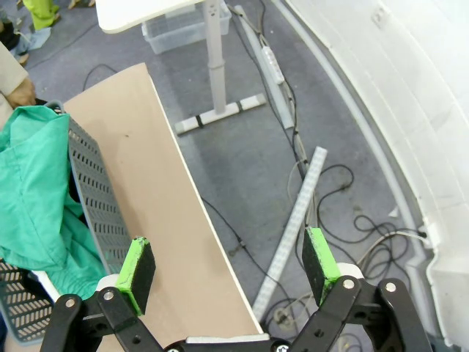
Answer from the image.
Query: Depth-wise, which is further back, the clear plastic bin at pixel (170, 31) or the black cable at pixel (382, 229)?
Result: clear plastic bin
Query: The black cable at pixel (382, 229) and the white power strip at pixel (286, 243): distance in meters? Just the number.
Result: 0.538
